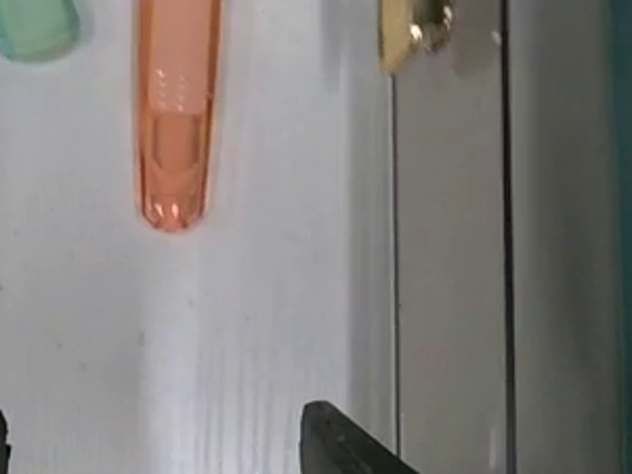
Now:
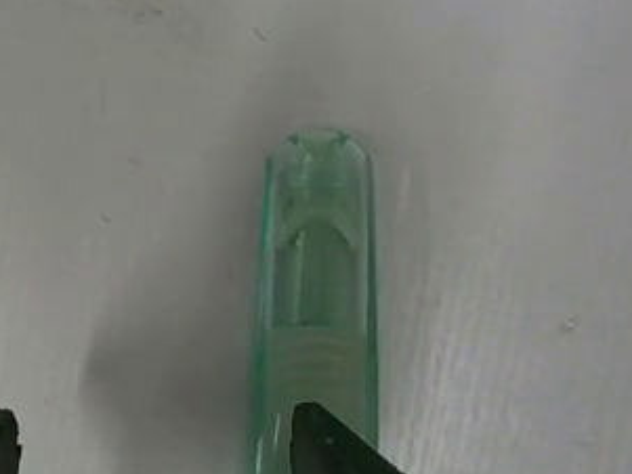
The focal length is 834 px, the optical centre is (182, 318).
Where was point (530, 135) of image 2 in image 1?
out of view
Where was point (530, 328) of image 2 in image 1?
out of view
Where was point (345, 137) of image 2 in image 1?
out of view
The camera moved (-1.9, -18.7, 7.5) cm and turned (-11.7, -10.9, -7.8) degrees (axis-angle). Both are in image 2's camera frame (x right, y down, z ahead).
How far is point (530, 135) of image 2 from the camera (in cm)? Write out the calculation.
Match in image 1: out of view, so can't triangulate
Depth by eye ≈ 15.7 cm
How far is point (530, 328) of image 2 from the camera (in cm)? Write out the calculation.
Match in image 1: out of view, so can't triangulate
Depth by eye ≈ 16.3 cm
